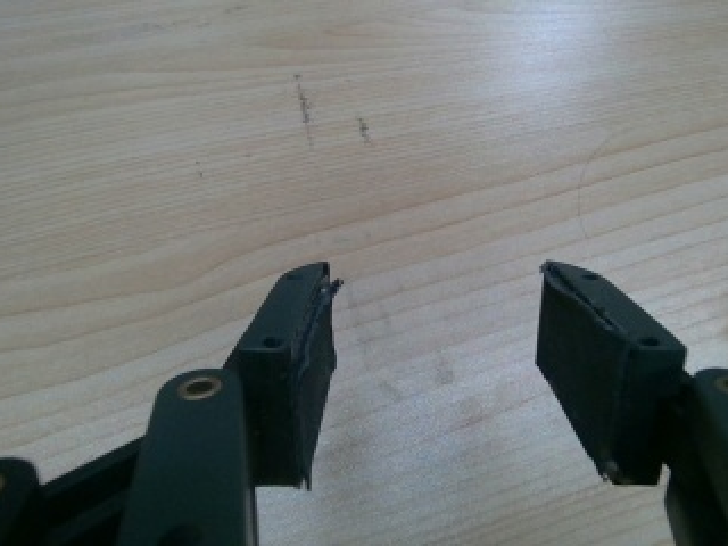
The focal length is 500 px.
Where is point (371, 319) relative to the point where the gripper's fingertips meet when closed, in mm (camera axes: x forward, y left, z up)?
(40, 12, -7)

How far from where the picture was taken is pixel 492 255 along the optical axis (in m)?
0.163

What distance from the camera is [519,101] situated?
0.648 ft

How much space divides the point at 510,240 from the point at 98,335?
0.444 ft

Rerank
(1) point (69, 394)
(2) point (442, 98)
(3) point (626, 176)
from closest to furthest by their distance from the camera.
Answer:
(1) point (69, 394)
(3) point (626, 176)
(2) point (442, 98)

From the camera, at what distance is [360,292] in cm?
15.9

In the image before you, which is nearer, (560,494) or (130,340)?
(560,494)

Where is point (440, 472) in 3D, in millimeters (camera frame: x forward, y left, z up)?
(130, -20, -53)

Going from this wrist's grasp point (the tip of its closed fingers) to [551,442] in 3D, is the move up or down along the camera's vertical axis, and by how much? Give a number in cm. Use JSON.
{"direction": "down", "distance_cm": 3.9}

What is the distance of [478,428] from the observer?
0.443ft

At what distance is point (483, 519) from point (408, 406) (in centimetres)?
3.5

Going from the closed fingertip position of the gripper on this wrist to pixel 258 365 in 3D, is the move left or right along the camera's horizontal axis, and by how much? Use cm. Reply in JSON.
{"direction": "left", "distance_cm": 3.0}

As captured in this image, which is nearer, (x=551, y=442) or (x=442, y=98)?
(x=551, y=442)

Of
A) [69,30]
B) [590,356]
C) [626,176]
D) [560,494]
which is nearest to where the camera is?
[590,356]

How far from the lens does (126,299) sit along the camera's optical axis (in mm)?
162

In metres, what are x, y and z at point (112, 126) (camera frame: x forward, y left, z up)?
(0.201, 0.100, 0.059)

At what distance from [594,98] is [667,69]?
3.9cm

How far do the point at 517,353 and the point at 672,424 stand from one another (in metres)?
0.076

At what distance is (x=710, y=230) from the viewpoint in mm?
163

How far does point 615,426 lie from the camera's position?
2.91 inches

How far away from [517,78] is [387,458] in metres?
0.161

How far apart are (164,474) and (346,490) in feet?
0.279

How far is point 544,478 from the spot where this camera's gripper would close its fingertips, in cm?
5.9

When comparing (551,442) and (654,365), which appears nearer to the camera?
(654,365)

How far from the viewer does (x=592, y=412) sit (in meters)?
0.080

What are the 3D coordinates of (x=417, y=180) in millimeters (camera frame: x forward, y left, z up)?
(180, -20, 34)

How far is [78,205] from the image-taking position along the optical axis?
0.182 m
